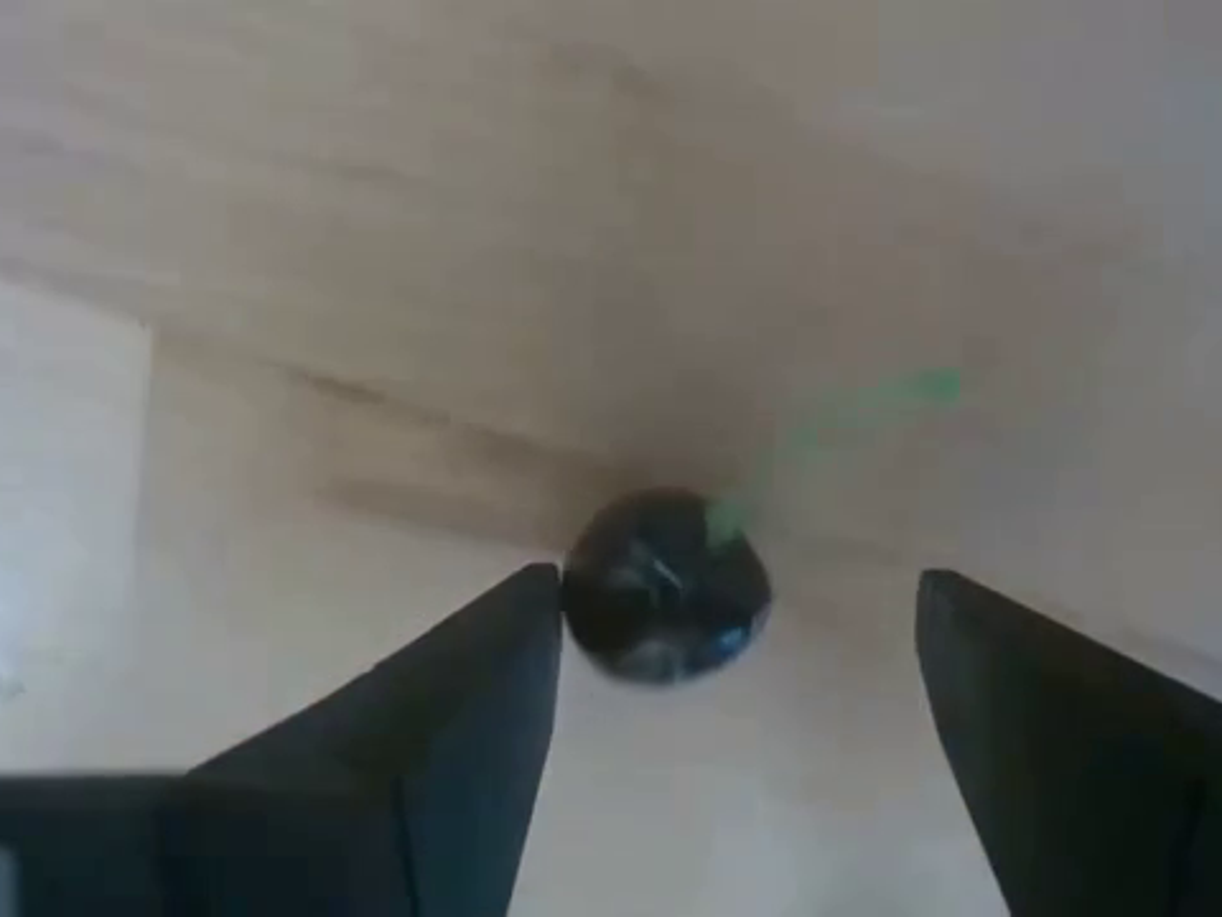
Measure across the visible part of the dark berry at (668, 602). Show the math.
Physical size ≈ 2.4 cm
Edge pixels: (617, 500), (703, 673)
Apparent size = sqrt((703 - 617)^2 + (673 - 500)^2) = 193 px
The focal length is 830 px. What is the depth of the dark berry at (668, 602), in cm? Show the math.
Depth = focal length * physical size / apparent size = 830 * 2.4 / 193 = 10.3 cm
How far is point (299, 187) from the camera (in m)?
0.096
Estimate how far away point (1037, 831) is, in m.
0.076
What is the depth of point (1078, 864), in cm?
7.0
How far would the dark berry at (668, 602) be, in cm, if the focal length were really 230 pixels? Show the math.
Depth = focal length * physical size / apparent size = 230 * 2.4 / 193 = 2.9 cm
